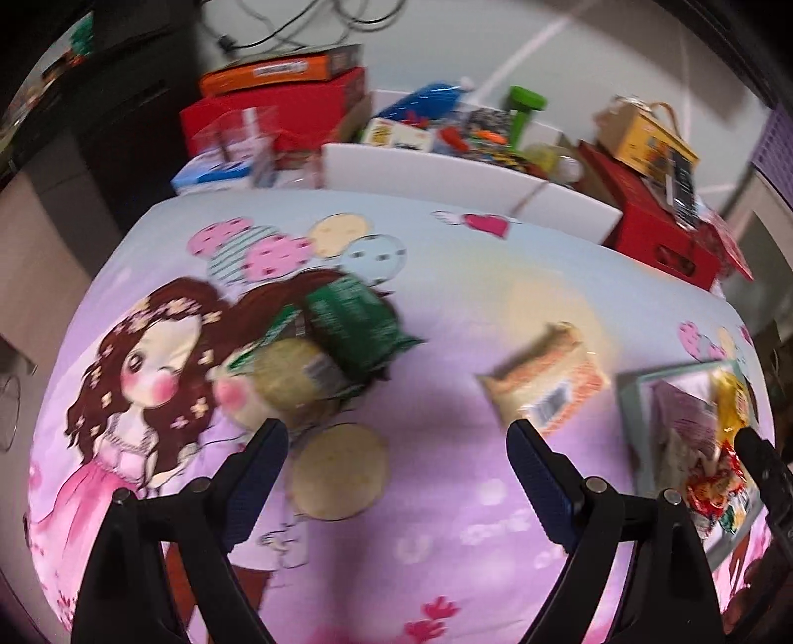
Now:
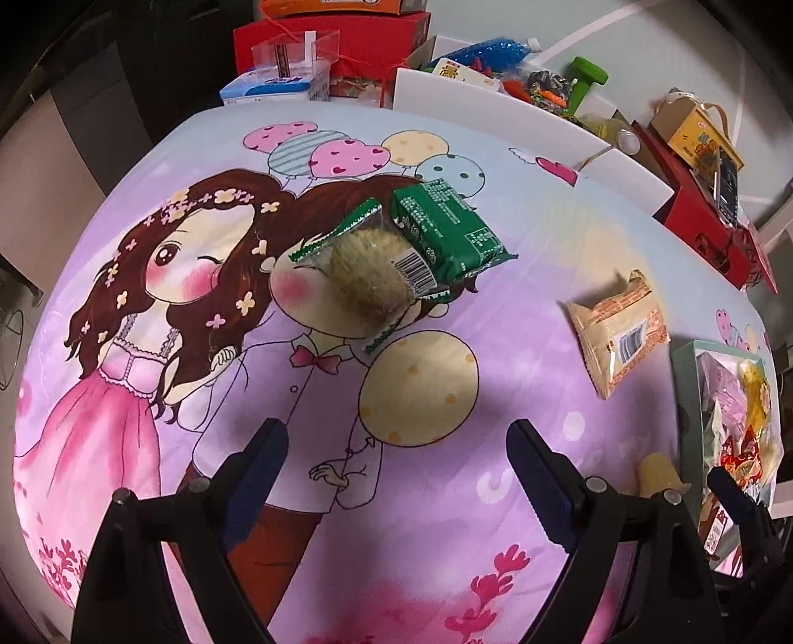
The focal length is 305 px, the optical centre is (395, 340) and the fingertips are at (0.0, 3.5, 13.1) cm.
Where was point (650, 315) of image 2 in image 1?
[575, 372]
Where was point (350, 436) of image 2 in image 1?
[286, 512]
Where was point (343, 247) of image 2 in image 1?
[264, 360]
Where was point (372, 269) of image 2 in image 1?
[287, 377]
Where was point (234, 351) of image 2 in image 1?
[195, 447]
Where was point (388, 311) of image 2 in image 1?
[303, 412]
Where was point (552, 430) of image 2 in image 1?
[468, 500]
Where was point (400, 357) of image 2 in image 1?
[320, 449]
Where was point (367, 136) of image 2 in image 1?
[295, 228]
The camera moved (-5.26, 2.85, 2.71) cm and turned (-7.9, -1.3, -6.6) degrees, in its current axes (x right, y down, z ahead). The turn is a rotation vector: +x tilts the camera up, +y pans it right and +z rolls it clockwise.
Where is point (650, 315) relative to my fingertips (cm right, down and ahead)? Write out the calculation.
Same point in image 1: (575, 372)
Lens distortion: too large to triangulate
Depth ≈ 16.0 cm
Right of the camera ≈ 18.2 cm
Down from the camera ≈ -1.8 cm
Offset = (right, down, depth) - fingertips = (18.2, -1.8, 16.0) - (0.0, 3.5, 13.1) = (18.2, -5.3, 2.9) cm
Is that point where the fingertips would close? no
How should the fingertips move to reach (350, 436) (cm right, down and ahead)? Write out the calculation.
Same point in image 1: (286, 512)
Lens distortion: too large to triangulate
Depth ≈ 14.6 cm
Right of the camera ≈ -2.2 cm
Down from the camera ≈ 4.8 cm
Offset = (right, down, depth) - fingertips = (-2.2, 4.8, 14.6) - (0.0, 3.5, 13.1) = (-2.2, 1.3, 1.5) cm
Is that point where the fingertips would close? maybe
